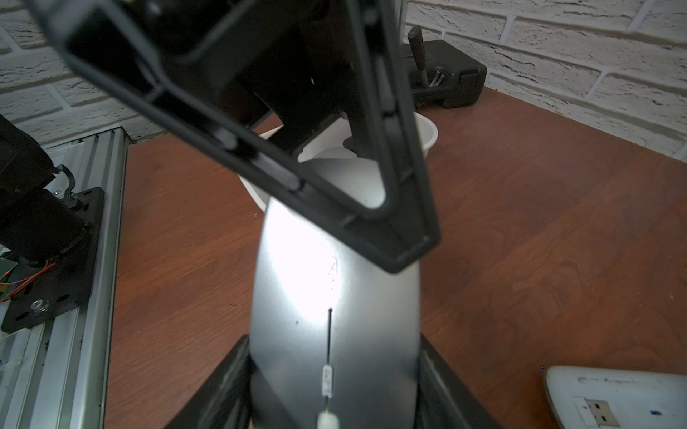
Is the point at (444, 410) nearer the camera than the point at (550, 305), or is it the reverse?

point at (444, 410)

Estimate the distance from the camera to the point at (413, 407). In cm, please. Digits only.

7.0

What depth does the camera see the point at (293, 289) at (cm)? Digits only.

7.7

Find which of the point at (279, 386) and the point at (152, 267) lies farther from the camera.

point at (152, 267)

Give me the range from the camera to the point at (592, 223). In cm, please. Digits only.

26.8

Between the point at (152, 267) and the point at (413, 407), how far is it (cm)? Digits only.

30.7

